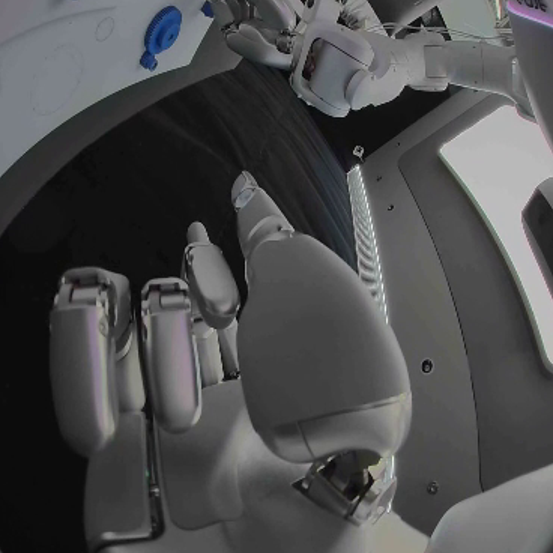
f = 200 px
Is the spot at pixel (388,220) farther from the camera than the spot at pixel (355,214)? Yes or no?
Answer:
No.
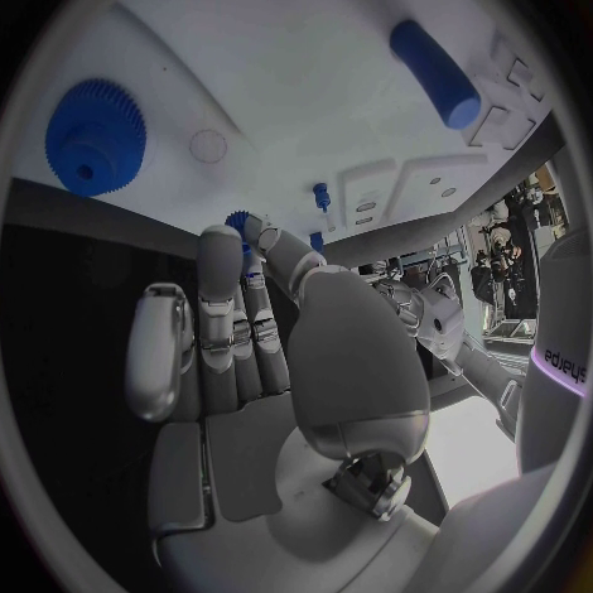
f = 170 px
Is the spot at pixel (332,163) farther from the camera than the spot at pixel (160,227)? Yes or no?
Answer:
No.
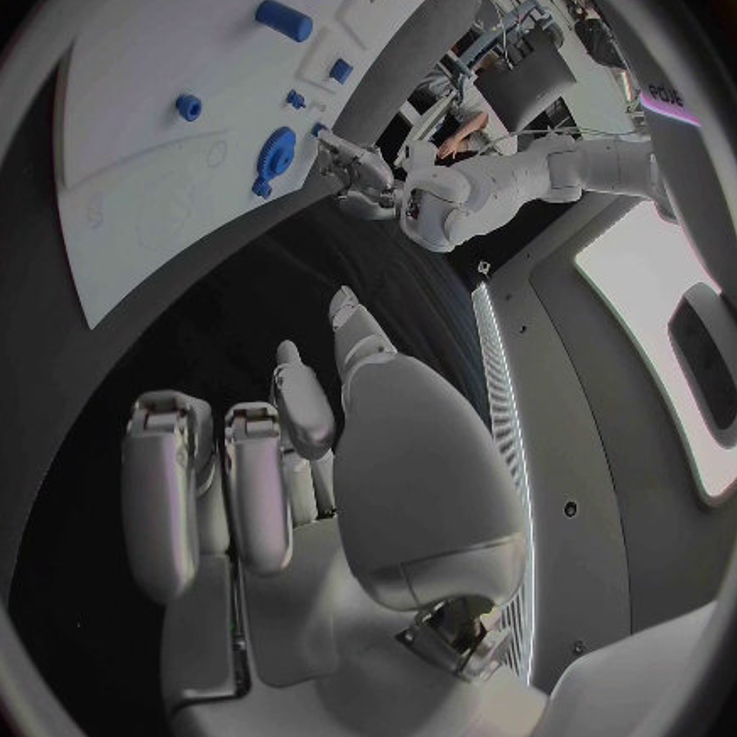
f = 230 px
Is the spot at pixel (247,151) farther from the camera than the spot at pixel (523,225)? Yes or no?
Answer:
No.
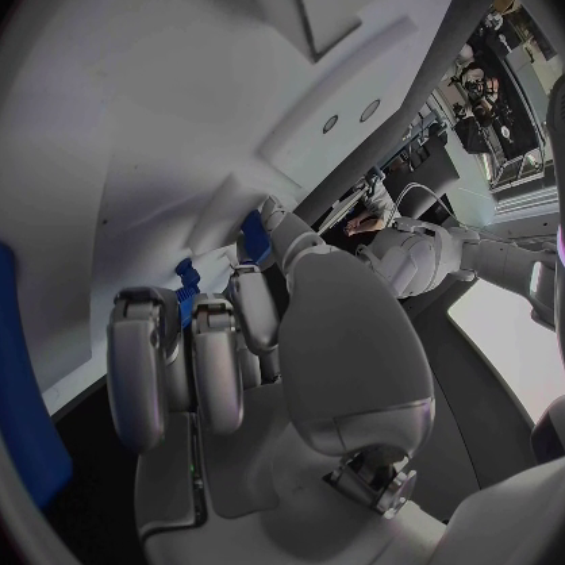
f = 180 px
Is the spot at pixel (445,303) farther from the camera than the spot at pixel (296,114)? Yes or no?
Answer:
Yes.
